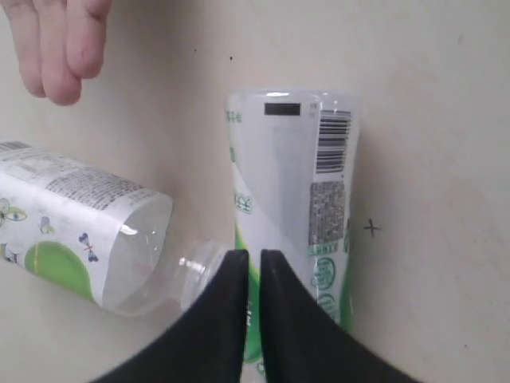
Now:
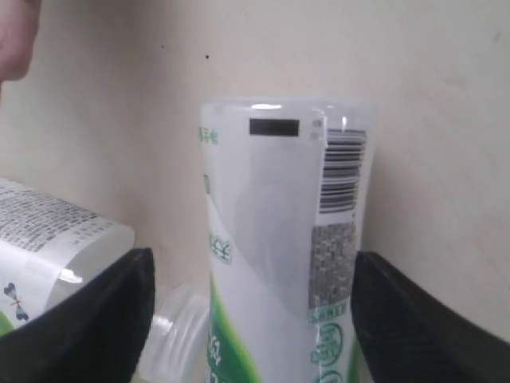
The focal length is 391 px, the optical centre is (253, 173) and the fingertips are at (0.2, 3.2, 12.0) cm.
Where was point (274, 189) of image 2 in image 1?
[283, 155]
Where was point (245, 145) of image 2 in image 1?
[261, 123]
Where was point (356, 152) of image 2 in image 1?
[343, 127]
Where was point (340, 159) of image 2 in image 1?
[331, 132]
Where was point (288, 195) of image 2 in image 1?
[292, 159]
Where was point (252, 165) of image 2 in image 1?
[266, 137]
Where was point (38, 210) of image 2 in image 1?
[99, 181]
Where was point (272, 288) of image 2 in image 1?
[281, 230]
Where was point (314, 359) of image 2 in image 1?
[313, 283]
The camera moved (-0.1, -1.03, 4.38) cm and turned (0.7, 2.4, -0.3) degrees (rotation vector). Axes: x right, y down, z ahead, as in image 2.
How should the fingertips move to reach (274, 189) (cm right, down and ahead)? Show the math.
In image 1: (283, 155)
Lens distortion: small
With the camera's turn undone = (283, 155) rotated by (-0.7, -2.4, 0.3) degrees = (267, 160)
Shift in y = 160 − 189 = -29 px
Pixels from centre = 160 − 173 = -13 px
Depth = (focal length × move down − pixels from centre × move ahead) ÷ shift = (391 × (-1.03) − (-13) × 4.38) ÷ (-29) = (-402.73 − (-56.94)) ÷ (-29) = -345.79 ÷ (-29) = 11.9 cm
Right of the camera = (x − centre x) × depth ÷ focal length = (274 − 253) × 11.9 ÷ 391 = 0.6 cm
Down from the camera = (y − centre y) × depth ÷ focal length = (189 − 173) × 11.9 ÷ 391 = 0.5 cm
Offset = (right, down, depth) − fingertips = (0.6, 0.5, 11.9) − (0.2, 3.2, 12.0) = (0.4, -2.7, -0.1) cm
If I closed now, would that point be between the fingertips? no
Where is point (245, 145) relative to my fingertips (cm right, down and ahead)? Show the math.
In image 1: (261, 123)
Lens distortion: small
With the camera's turn undone = (261, 123) rotated by (-0.7, -2.4, 0.3) degrees = (245, 128)
Shift in y = 128 − 145 = -17 px
Pixels from centre = 128 − 173 = -45 px
Depth = (focal length × move down − pixels from centre × move ahead) ÷ shift = (391 × (-1.03) − (-45) × 4.38) ÷ (-17) = (-402.73 − (-197.1)) ÷ (-17) = -205.63 ÷ (-17) = 12.1 cm
Right of the camera = (x − centre x) × depth ÷ focal length = (245 − 253) × 12.1 ÷ 391 = -0.2 cm
Down from the camera = (y − centre y) × depth ÷ focal length = (145 − 173) × 12.1 ÷ 391 = -0.9 cm
Offset = (right, down, depth) − fingertips = (-0.2, -0.9, 12.1) − (0.2, 3.2, 12.0) = (-0.4, -4.1, 0.1) cm
If I closed now, would that point be between the fingertips? no
